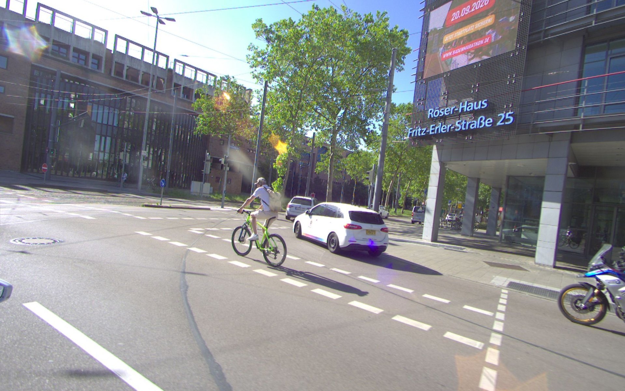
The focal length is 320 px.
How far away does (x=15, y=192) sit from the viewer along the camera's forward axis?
52.5 ft

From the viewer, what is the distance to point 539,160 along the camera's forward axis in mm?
12555

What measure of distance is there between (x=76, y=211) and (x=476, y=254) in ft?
51.0

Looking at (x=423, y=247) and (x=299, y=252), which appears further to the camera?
(x=423, y=247)

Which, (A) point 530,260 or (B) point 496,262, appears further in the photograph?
(A) point 530,260

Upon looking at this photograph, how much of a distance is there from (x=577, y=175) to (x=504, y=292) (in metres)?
11.2

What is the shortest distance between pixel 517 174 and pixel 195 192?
2692 cm

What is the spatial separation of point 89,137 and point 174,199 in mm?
25277

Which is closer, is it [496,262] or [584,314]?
[584,314]

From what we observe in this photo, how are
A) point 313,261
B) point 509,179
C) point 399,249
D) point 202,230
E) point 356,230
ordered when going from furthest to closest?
point 509,179 > point 399,249 > point 202,230 > point 356,230 > point 313,261

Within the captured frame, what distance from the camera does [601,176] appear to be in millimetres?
14888

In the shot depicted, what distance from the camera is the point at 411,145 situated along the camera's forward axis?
52.5ft

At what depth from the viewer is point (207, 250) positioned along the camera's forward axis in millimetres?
7735

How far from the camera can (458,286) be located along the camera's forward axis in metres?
7.73

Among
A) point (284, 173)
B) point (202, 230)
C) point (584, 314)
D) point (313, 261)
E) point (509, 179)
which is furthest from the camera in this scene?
point (284, 173)

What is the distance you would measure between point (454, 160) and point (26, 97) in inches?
1918

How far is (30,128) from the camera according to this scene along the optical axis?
130 ft

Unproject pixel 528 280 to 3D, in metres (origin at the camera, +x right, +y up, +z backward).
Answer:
(6.22, -2.13, -9.33)

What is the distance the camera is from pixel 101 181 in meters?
43.0

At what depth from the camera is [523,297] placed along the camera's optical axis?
7.48 meters

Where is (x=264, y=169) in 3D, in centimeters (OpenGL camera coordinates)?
(-1162, 793, -7602)

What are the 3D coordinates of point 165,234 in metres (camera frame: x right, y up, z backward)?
(-4.18, -0.82, -9.03)

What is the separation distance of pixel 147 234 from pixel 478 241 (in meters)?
16.6
